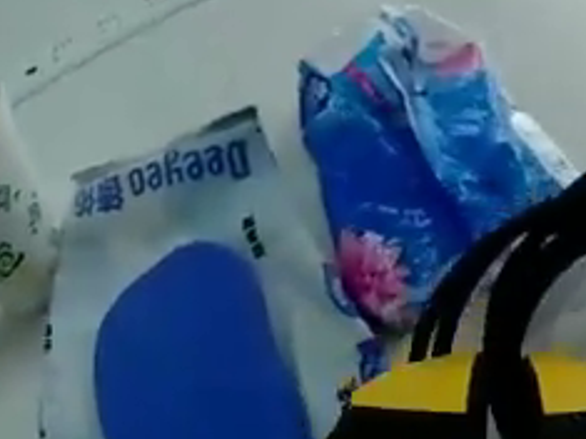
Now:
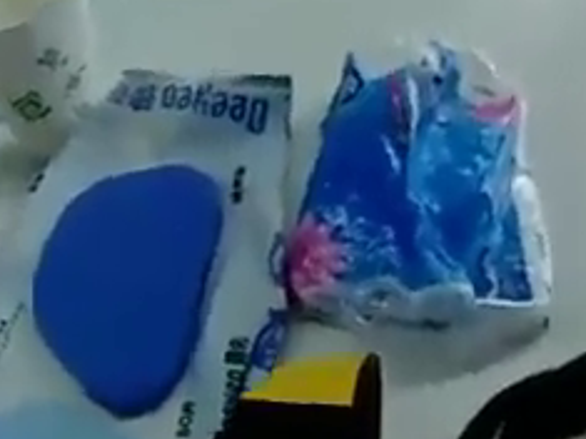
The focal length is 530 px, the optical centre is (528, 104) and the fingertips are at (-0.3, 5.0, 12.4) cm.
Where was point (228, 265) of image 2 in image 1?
[290, 320]
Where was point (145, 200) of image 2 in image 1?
[170, 297]
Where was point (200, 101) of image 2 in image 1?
[172, 170]
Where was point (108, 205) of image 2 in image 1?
[135, 322]
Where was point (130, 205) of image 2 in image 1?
[158, 309]
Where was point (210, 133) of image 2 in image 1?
[199, 198]
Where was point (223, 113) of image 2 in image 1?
[202, 173]
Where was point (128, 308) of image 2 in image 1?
[216, 420]
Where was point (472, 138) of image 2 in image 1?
[458, 94]
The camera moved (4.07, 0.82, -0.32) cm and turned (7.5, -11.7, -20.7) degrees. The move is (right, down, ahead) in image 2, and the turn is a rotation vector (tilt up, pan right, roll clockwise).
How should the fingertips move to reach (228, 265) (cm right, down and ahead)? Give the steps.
Match in image 1: (290, 320)
Lens distortion: too large to triangulate
Estimated depth ≈ 18.8 cm
Right of the camera ≈ -12.5 cm
Down from the camera ≈ 6.7 cm
From the fingertips = (right, down, depth) - fingertips = (-12.5, 6.7, 18.8) - (-0.3, 5.0, 12.4) = (-12.2, 1.7, 6.4) cm
Is that point where the fingertips would close? no
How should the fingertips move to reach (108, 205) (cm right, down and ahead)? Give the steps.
Match in image 1: (135, 322)
Lens distortion: too large to triangulate
Estimated depth ≈ 18.3 cm
Right of the camera ≈ -19.2 cm
Down from the camera ≈ 4.7 cm
From the fingertips = (right, down, depth) - fingertips = (-19.2, 4.7, 18.3) - (-0.3, 5.0, 12.4) = (-18.9, -0.3, 5.9) cm
Is that point where the fingertips would close? no
